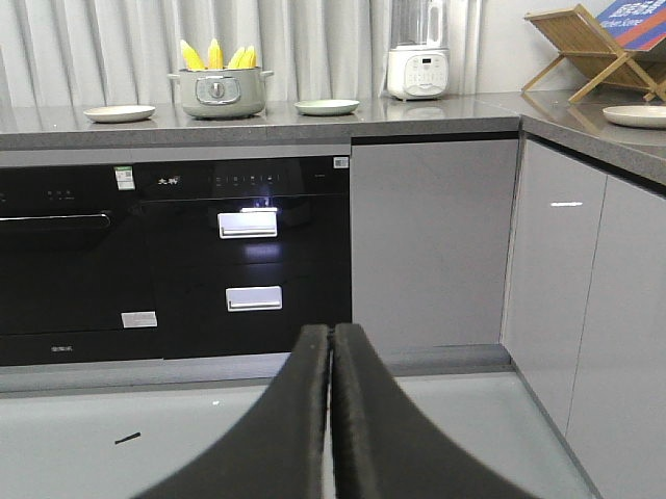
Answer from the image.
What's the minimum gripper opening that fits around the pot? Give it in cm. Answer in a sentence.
To grasp the pot, the gripper must open about 12cm.
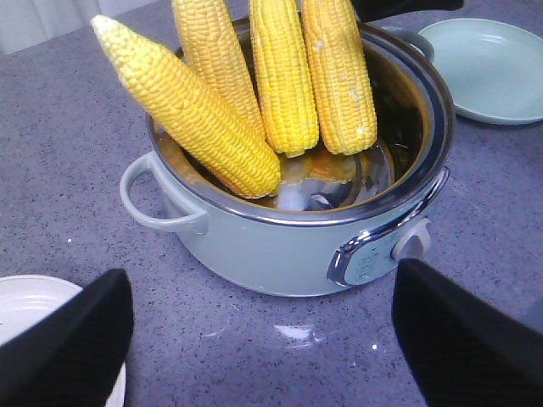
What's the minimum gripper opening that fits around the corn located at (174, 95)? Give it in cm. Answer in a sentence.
To grasp the corn located at (174, 95), the gripper must open about 4cm.
